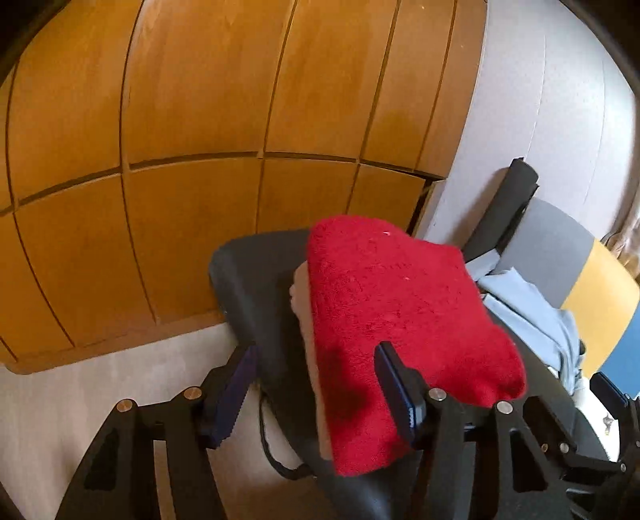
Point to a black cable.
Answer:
(287,473)

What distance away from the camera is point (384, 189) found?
0.920m

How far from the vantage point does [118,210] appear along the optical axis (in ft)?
1.453

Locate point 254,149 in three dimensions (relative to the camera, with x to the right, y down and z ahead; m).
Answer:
(-0.157, -0.324, 0.558)

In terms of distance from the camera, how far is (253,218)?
0.703 metres

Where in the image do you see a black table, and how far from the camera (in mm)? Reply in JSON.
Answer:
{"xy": [247, 272], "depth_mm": 494}

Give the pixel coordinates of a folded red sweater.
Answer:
(400, 300)

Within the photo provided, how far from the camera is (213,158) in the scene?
51.7 cm

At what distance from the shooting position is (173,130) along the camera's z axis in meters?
0.411

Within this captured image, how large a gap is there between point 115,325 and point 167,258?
33.8cm

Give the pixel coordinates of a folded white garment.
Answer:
(303, 320)

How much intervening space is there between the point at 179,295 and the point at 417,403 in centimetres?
80.1

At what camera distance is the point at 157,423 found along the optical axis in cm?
6.2

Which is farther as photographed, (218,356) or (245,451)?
(218,356)

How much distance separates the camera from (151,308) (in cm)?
67.6

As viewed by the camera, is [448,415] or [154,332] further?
[154,332]

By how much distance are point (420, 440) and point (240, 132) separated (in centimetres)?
64.4

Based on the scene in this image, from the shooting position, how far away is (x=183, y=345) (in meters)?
0.809

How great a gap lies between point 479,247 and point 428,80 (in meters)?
0.846

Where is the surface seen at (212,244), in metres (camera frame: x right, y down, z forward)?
(-0.305, -0.092, 0.679)

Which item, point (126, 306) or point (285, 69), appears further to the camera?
point (126, 306)
